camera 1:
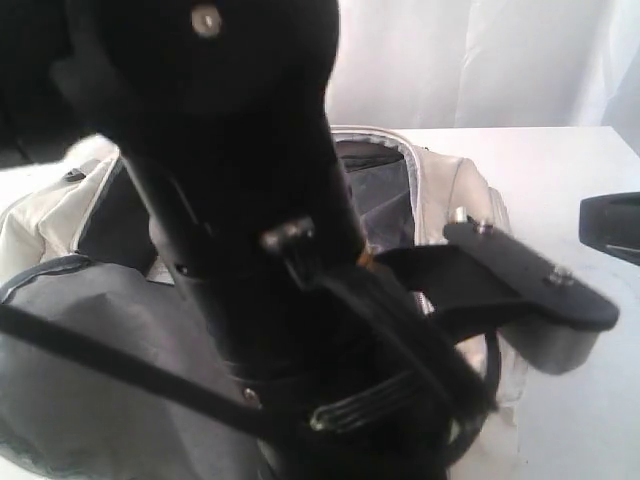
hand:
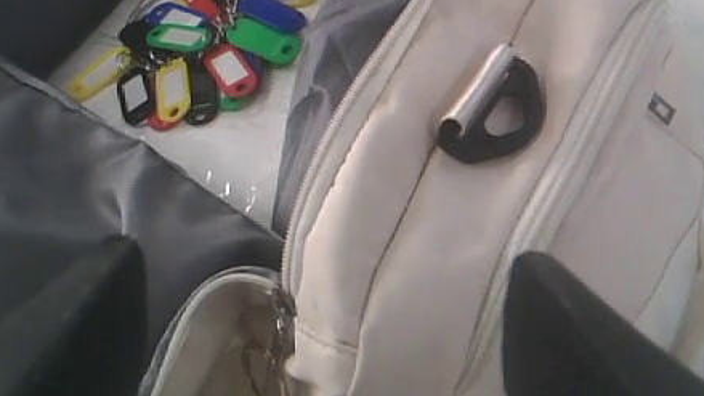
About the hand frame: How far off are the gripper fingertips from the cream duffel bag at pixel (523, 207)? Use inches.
6.7

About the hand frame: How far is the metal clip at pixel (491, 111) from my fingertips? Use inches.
7.3

